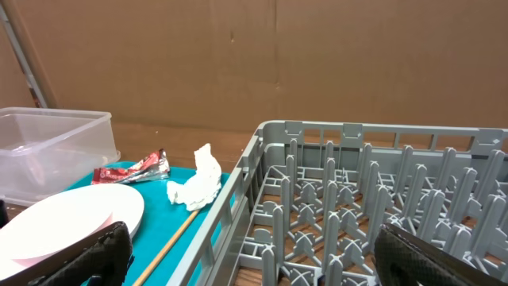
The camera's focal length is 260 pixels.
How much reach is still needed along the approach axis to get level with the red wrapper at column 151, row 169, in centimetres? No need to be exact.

33 cm.

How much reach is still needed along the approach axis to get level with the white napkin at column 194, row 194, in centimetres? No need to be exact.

25 cm.

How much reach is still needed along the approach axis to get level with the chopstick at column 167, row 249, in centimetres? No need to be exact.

16 cm.

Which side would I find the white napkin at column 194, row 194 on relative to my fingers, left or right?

Left.

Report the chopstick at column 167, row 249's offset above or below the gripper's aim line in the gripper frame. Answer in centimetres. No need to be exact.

Down 18 cm.

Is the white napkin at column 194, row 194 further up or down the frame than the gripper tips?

Up.

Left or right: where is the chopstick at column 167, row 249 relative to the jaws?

Left.

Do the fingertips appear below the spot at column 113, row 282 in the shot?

No.

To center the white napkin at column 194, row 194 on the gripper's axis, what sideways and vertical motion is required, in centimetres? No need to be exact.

Left 9 cm and down 16 cm.

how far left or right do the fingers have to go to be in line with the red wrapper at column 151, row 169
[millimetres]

Left 184 mm.

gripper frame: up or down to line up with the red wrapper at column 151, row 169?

Down.

